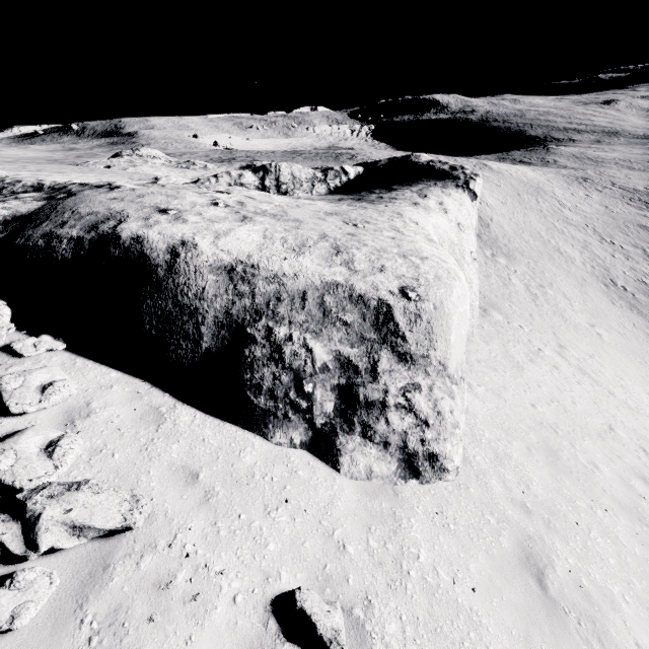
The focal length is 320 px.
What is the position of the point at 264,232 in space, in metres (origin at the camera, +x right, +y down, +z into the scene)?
(-1.41, -2.14, 7.57)

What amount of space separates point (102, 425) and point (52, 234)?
4.45m

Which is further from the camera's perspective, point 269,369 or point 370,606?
point 269,369

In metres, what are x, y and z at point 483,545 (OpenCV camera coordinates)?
(2.59, 3.59, 5.29)

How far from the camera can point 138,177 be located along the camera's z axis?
73.3 feet

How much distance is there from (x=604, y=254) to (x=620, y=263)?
1867 mm

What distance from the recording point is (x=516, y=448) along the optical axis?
810cm

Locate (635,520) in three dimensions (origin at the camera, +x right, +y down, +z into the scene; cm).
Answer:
(684, 432, 714)

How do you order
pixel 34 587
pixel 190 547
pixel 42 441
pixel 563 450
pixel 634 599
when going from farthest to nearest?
pixel 563 450 > pixel 634 599 > pixel 42 441 > pixel 190 547 > pixel 34 587

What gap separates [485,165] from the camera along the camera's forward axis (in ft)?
175

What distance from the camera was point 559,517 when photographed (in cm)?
643

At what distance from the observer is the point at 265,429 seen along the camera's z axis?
5.86 metres

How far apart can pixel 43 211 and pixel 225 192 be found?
525 cm

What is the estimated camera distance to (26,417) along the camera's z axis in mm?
4867

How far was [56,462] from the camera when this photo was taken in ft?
13.9

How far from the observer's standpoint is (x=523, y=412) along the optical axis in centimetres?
1004

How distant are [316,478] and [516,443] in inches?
230

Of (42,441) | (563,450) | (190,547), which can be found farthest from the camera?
(563,450)

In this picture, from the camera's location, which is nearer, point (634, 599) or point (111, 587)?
point (111, 587)

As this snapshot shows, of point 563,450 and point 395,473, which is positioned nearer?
point 395,473

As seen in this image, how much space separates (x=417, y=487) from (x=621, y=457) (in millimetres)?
8125

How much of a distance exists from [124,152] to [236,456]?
39.2 meters

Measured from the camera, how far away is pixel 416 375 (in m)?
6.54
